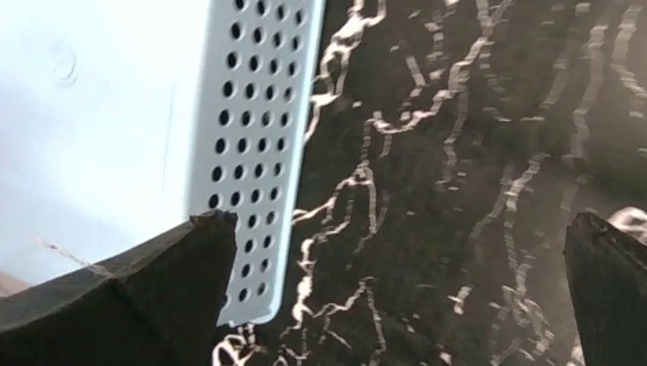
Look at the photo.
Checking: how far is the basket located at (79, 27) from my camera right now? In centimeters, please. approximately 33.7 cm
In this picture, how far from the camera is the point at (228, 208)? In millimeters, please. approximately 334 mm
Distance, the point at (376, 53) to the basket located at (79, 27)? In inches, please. approximately 6.3 in
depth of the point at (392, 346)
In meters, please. approximately 0.344 m
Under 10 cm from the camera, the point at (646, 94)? no
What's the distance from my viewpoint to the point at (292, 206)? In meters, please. approximately 0.374 m
